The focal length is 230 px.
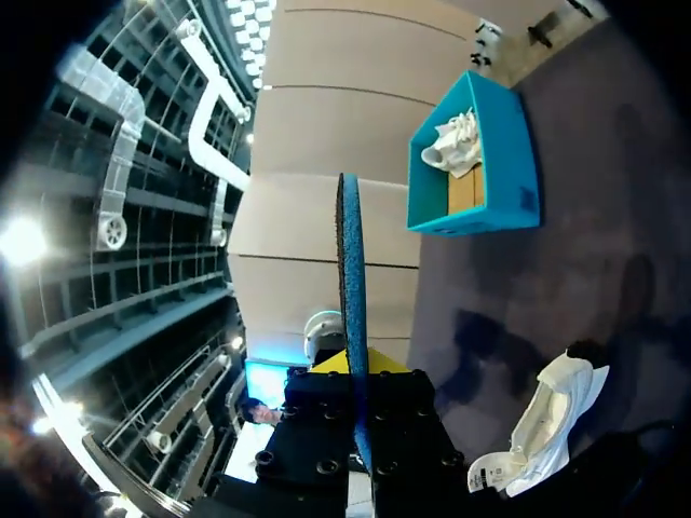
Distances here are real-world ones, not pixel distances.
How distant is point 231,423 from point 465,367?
689.5 centimetres

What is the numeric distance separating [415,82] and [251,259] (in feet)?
6.307

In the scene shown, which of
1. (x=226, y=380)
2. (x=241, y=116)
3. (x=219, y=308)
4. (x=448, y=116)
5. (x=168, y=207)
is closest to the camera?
(x=448, y=116)

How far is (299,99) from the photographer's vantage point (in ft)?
4.714

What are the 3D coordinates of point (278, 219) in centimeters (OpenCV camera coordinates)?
(-61.9, -34.4, 159.9)

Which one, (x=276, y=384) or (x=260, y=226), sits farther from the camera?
(x=276, y=384)

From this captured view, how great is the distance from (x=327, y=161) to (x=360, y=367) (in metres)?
1.891

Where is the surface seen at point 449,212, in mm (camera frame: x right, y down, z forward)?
(275, -166, 654)

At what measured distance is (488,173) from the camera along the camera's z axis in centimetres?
28.3

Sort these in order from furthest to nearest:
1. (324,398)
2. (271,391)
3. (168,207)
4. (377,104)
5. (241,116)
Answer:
(241,116) → (168,207) → (271,391) → (377,104) → (324,398)

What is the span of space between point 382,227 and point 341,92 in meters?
1.185

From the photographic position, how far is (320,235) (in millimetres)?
1618

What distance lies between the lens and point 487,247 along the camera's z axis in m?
0.472

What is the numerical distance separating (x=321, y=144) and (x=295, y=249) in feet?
2.930

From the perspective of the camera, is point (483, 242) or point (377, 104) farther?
point (377, 104)

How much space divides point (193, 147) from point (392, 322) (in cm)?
450.3

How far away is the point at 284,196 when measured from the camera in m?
1.665

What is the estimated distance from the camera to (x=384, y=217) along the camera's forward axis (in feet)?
5.732

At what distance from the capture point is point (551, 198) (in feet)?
0.911

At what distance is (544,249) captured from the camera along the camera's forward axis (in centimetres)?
30.0

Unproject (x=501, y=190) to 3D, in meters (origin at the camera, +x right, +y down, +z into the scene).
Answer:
(0.217, -0.116, 0.288)

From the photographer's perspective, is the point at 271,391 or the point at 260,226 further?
the point at 271,391

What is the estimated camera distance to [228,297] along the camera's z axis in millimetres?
5783
